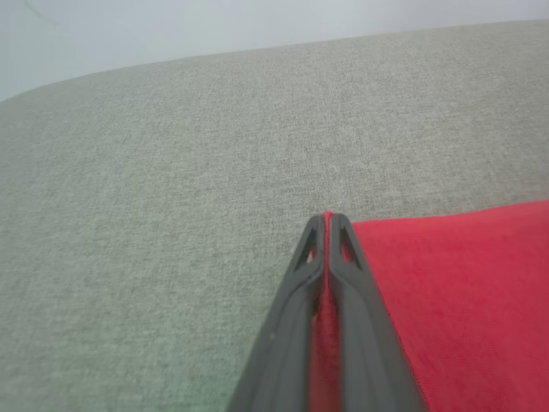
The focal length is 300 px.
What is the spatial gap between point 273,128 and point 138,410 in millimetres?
140

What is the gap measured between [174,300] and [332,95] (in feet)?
0.469

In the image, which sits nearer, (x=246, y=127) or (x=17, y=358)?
(x=17, y=358)

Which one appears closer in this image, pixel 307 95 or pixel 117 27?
pixel 307 95

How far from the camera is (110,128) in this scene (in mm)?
212

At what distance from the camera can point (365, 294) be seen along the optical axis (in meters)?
0.072

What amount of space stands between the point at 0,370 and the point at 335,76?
0.723 feet

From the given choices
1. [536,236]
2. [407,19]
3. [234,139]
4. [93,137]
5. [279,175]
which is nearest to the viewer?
[536,236]

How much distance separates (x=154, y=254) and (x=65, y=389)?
0.179 feet

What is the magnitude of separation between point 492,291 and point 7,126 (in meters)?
0.335

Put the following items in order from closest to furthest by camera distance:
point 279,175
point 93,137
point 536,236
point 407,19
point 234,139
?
point 536,236, point 279,175, point 234,139, point 93,137, point 407,19

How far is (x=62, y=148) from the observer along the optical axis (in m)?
0.208

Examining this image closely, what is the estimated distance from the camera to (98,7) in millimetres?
406

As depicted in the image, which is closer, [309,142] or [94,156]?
[309,142]

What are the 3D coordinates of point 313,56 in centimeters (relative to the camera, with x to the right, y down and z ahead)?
(2.9, -11.2, 22.6)

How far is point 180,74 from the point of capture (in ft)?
0.807

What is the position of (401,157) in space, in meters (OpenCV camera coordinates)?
(0.062, -0.024, 0.140)

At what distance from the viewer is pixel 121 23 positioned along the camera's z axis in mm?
419

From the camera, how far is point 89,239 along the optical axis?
0.150 metres

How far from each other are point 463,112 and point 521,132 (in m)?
0.031

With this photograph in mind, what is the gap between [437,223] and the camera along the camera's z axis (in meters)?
0.116

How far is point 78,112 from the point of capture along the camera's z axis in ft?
0.786

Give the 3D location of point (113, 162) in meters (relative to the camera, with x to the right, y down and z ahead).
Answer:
(-0.089, -0.024, 0.184)
